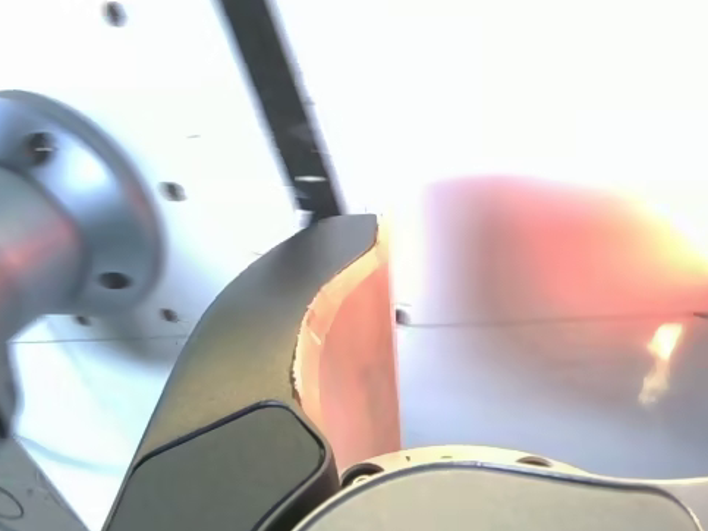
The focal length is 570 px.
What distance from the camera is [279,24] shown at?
7.36 inches

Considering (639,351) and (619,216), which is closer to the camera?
(619,216)

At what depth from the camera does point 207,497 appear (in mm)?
65

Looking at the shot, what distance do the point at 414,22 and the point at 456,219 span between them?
0.219ft

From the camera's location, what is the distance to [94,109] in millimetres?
230

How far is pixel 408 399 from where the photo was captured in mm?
257

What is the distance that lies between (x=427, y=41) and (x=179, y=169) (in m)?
0.112

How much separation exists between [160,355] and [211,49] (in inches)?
6.54

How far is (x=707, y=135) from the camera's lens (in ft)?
0.527

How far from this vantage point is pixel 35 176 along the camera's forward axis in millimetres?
233

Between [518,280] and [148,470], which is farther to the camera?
[518,280]

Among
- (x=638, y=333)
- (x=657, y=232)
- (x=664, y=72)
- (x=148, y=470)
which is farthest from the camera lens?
(x=638, y=333)

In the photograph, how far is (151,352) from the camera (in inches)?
11.89

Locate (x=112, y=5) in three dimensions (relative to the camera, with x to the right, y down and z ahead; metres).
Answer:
(-0.084, -0.091, 0.204)

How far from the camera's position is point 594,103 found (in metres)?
0.167

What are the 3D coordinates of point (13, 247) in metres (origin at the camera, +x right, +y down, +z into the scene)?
(-0.126, -0.007, 0.218)

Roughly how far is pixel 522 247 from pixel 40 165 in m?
0.189

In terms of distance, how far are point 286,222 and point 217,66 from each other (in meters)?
0.062

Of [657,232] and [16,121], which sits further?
[16,121]

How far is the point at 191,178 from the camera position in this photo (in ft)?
0.763

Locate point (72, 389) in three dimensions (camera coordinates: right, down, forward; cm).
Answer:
(-16.8, 7.4, 34.8)

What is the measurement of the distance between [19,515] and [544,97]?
2.536 metres

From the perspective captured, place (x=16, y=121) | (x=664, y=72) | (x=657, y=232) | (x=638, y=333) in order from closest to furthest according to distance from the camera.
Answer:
(x=664, y=72) → (x=657, y=232) → (x=638, y=333) → (x=16, y=121)
